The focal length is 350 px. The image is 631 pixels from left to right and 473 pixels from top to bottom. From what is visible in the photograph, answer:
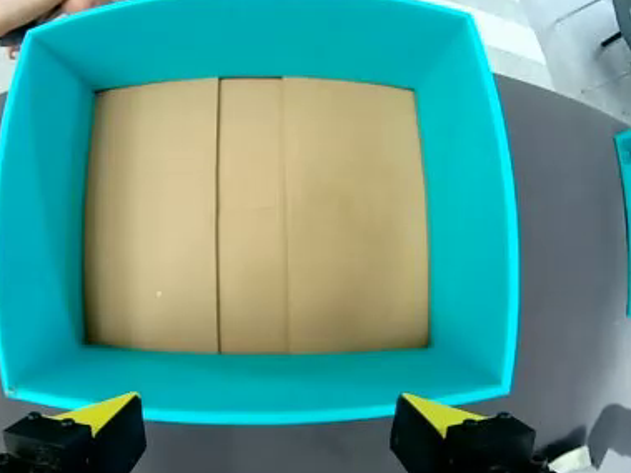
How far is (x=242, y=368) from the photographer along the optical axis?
273mm

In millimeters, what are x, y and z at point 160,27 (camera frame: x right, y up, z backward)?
(-122, 179, -237)

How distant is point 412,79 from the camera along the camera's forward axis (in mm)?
344

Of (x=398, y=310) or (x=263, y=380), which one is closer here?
(x=263, y=380)

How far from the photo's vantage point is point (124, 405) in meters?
0.08

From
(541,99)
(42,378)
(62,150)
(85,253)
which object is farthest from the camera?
(541,99)

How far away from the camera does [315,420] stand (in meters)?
0.19

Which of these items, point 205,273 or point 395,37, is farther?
point 205,273

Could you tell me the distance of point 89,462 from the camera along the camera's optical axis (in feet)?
0.19

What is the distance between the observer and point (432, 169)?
1.125ft

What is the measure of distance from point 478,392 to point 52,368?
1.089ft

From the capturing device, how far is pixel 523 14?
1349 millimetres

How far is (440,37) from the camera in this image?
0.27 m

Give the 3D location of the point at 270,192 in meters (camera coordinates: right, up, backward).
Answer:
(-0.043, 0.043, -0.336)

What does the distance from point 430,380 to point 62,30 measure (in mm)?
405

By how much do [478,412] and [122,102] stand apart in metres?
0.54

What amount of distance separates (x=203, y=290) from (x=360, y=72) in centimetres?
27.1

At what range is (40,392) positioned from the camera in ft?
0.56

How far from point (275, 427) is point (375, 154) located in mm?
298

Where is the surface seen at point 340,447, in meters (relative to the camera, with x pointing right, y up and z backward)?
(0.033, -0.223, -0.328)

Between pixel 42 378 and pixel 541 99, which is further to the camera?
pixel 541 99

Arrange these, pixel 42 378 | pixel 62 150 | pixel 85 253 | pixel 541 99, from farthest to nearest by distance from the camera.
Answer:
pixel 541 99, pixel 85 253, pixel 62 150, pixel 42 378

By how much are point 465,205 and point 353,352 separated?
6.85 inches
